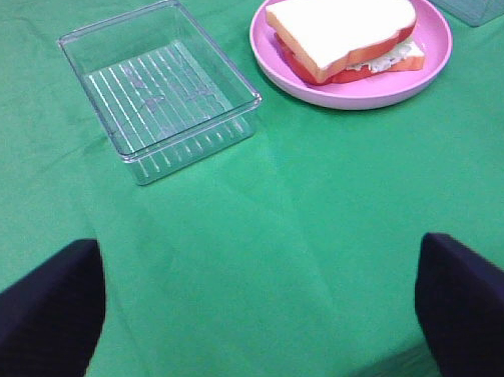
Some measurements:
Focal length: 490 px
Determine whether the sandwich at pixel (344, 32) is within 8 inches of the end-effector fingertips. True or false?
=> False.
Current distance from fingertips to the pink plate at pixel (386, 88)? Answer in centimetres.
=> Roughly 41.3 centimetres.
